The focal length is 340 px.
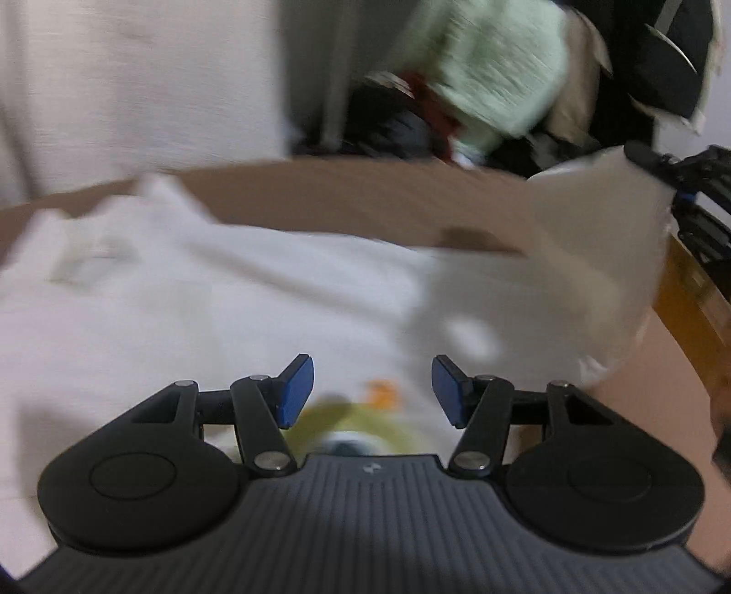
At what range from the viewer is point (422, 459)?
64 millimetres

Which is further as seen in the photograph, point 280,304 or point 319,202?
point 319,202

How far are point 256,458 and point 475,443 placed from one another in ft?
0.157

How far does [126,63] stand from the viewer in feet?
1.082

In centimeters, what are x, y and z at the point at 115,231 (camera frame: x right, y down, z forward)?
(-21.5, -5.3, 22.5)

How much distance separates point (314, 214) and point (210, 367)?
184mm

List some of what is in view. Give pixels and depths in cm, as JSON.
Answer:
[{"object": "white garment", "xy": [192, 320], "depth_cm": 19.8}]

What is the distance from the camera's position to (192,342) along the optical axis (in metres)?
0.189

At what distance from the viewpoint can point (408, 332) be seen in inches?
9.18

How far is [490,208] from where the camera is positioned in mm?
391

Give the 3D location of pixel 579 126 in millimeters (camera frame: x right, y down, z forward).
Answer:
(680, -548, 862)

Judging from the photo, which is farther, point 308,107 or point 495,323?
point 308,107

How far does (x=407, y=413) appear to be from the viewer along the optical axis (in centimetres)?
19.4

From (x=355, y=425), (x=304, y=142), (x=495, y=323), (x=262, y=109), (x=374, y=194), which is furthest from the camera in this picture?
(x=304, y=142)

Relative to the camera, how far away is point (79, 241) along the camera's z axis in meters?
0.213

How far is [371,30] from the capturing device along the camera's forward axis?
0.583 m

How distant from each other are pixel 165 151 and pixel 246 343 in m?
0.455

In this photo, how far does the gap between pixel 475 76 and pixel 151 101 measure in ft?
2.420
